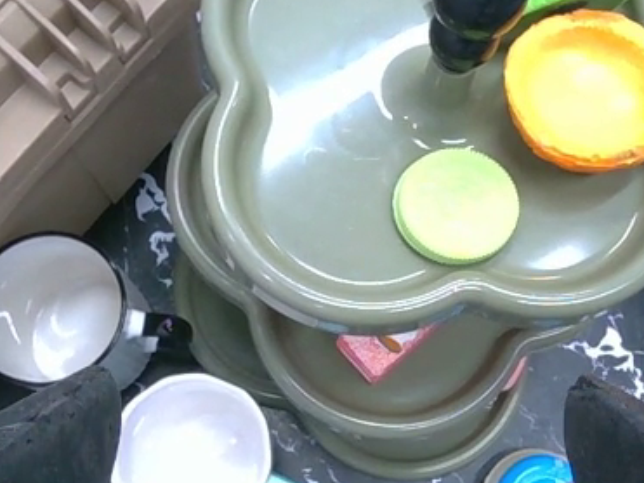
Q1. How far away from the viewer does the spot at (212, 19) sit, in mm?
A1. About 288 mm.

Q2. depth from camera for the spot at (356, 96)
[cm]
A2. About 29.0 cm.

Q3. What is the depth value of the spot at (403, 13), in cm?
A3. About 30.3 cm.

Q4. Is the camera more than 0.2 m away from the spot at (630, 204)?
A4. Yep.

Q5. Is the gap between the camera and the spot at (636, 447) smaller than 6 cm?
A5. Nope.

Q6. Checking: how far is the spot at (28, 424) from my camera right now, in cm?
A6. About 10.9 cm.

